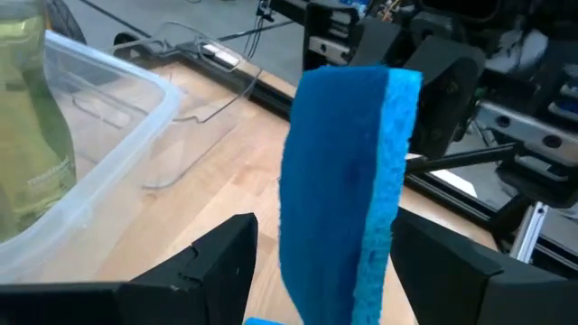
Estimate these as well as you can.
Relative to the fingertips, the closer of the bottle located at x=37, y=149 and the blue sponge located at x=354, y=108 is the blue sponge.
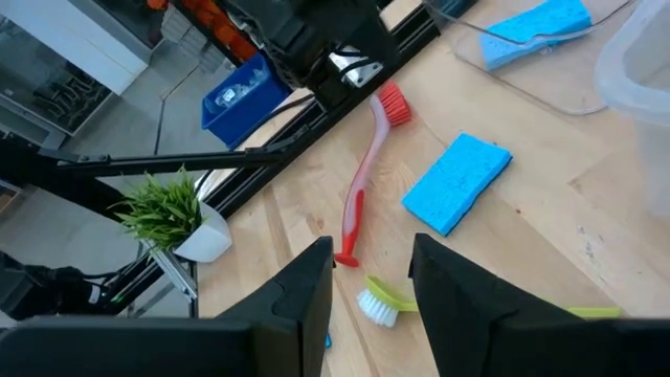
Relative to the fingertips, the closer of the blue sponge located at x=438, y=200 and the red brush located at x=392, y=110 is the blue sponge.
